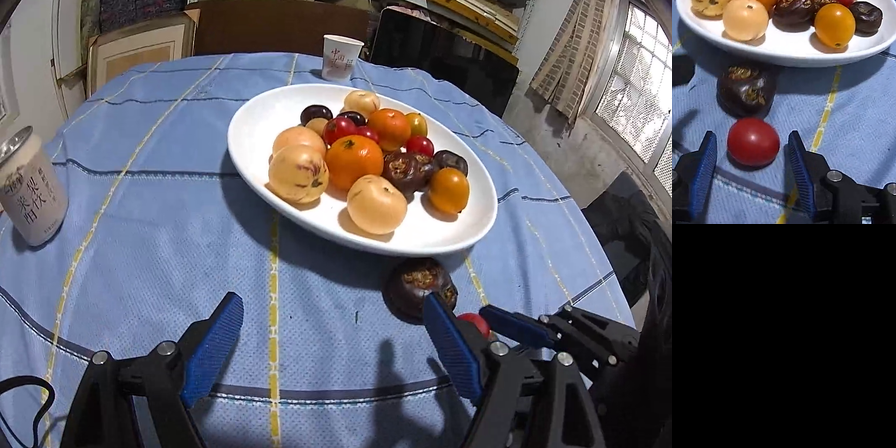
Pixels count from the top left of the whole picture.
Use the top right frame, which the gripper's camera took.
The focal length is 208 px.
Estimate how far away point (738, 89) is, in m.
0.139
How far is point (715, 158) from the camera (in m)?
0.119
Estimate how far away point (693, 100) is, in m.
0.159
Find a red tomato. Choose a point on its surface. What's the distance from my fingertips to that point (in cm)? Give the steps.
Where the fingertips would meet: at (754, 141), depth ≈ 12.9 cm
Red tomato: at (753, 140), depth ≈ 11.4 cm
Ahead = object depth − fingertip depth = 11.4 − 12.9 = -1.5 cm
Right of the fingertips ≈ -0.1 cm
Down from the fingertips ≈ -0.4 cm
Total distance = √(ahead² + right² + down²) = √((-1.5)² + (-0.1)² + (-0.4)²) = 1.6 cm
